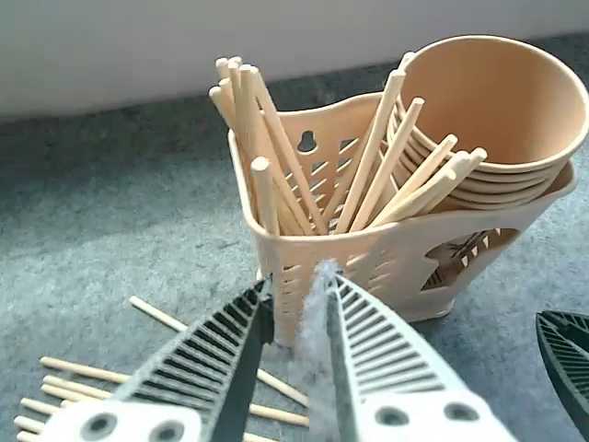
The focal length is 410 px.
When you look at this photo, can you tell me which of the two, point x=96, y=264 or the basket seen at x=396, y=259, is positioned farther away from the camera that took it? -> point x=96, y=264
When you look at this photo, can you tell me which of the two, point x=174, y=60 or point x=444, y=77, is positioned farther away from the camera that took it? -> point x=174, y=60
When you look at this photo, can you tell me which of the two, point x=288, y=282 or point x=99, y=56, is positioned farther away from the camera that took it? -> point x=99, y=56
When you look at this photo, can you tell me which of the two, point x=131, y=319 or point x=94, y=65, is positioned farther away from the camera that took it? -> point x=94, y=65
